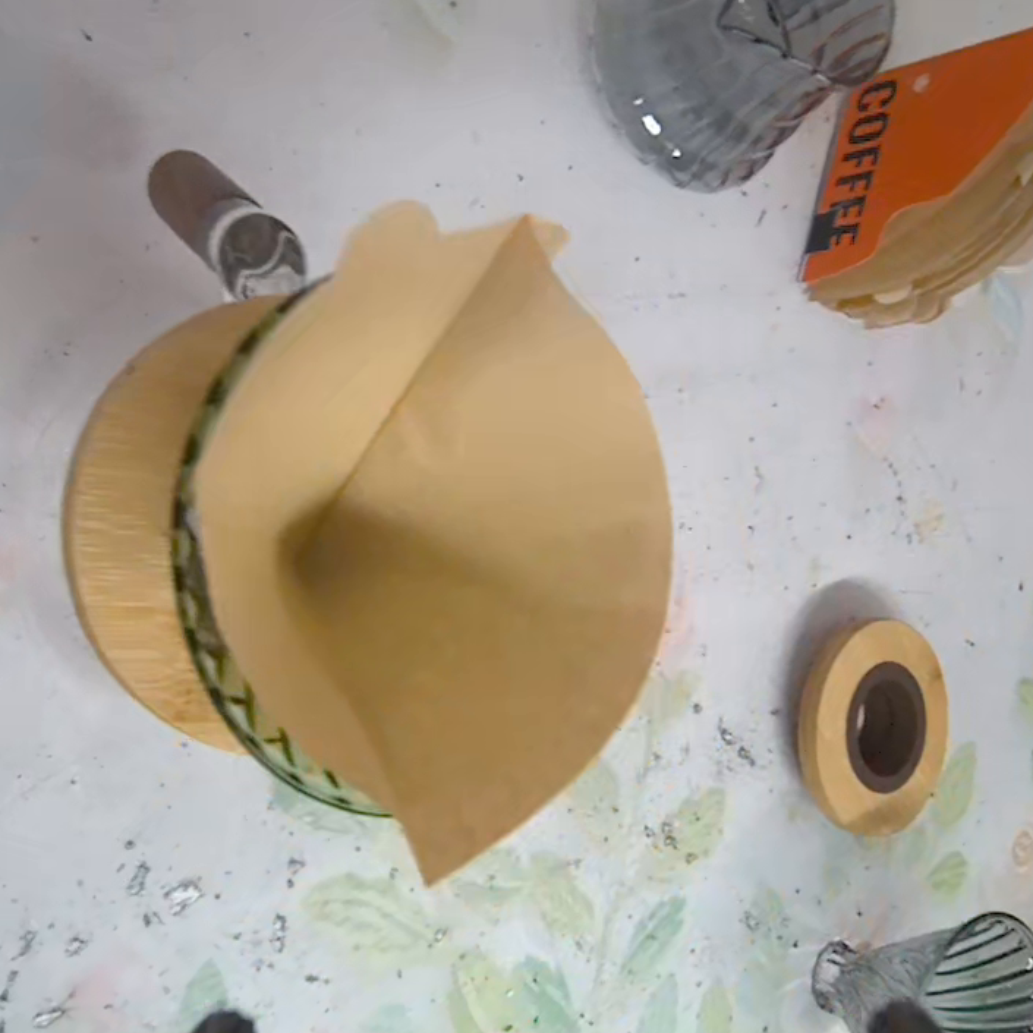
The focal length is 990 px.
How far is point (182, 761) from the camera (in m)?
0.329
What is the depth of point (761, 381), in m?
0.484
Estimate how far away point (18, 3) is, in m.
0.307
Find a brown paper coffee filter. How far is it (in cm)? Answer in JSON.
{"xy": [432, 506], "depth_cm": 20.9}
